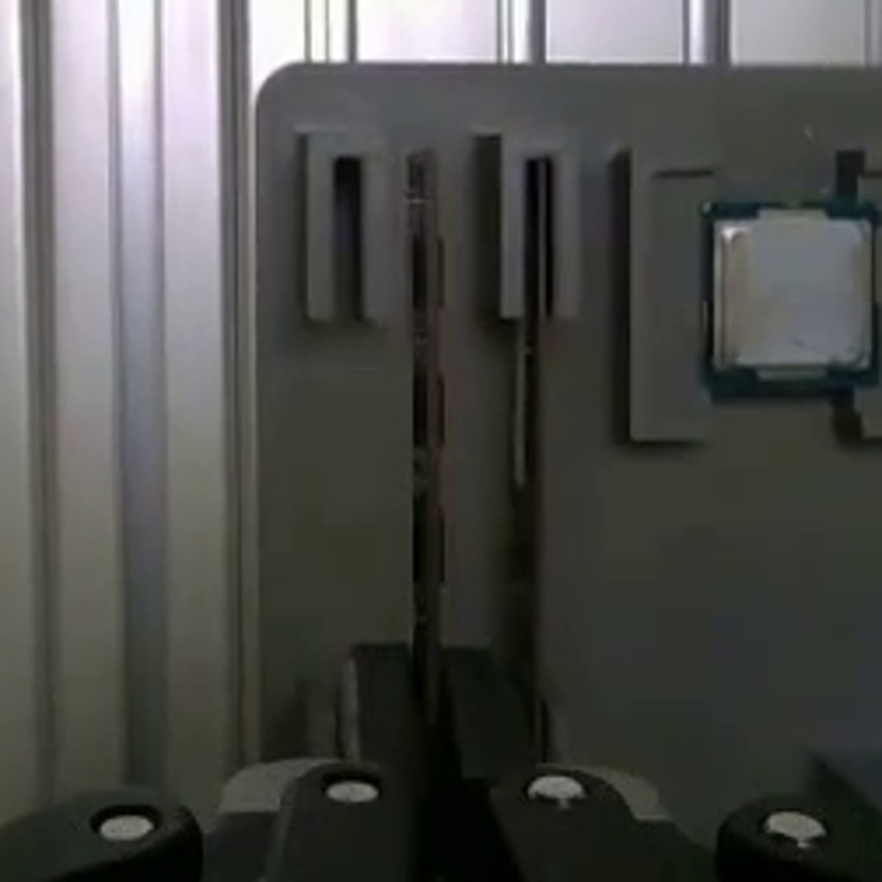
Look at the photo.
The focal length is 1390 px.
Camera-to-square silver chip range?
0.269 m
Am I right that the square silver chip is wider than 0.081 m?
no
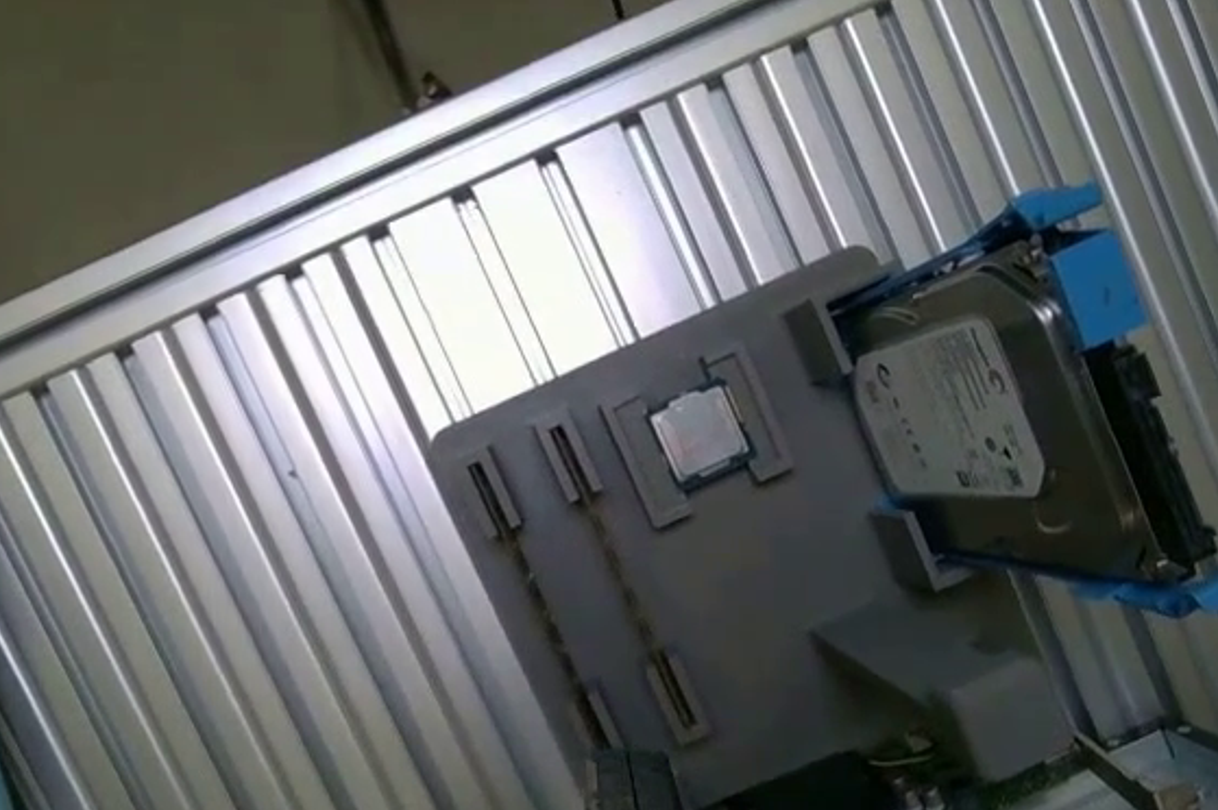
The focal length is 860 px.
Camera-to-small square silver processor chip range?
0.354 m
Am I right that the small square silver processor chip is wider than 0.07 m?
no
